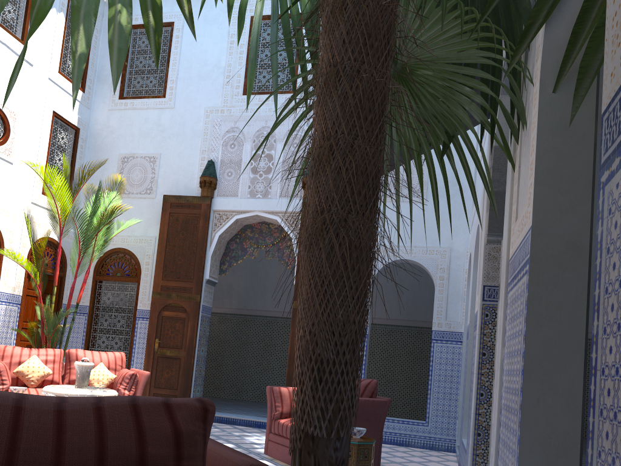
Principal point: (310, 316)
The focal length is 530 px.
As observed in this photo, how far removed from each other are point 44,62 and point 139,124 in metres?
1.14

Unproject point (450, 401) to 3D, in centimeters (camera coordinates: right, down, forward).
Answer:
(139, 84, 528)

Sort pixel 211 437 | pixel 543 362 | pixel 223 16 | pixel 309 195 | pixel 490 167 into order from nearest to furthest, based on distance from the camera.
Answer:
pixel 309 195 → pixel 543 362 → pixel 490 167 → pixel 211 437 → pixel 223 16

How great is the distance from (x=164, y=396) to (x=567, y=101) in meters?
5.22

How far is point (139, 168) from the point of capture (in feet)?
20.9

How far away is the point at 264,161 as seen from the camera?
602 centimetres

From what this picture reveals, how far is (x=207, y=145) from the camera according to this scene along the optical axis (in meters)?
6.21

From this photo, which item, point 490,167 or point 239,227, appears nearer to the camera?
point 490,167

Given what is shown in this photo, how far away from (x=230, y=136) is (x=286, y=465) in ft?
13.0

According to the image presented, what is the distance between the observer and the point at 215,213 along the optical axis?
610 centimetres

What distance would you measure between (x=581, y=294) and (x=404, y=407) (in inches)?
251

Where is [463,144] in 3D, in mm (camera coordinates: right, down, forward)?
(1586, -1790, 5524)

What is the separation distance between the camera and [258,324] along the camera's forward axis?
8249 mm

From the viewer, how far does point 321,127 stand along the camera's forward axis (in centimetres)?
103

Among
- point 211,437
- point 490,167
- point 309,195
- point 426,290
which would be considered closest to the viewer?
point 309,195

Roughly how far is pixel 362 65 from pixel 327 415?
0.65 meters

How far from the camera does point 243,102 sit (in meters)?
6.16

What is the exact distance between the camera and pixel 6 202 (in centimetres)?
545

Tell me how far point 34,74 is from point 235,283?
3.85m

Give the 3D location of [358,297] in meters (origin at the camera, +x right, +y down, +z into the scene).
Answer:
(0.09, -0.04, 1.01)

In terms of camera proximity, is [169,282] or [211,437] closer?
[211,437]

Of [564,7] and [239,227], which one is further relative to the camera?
[239,227]

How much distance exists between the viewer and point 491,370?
3.05 meters
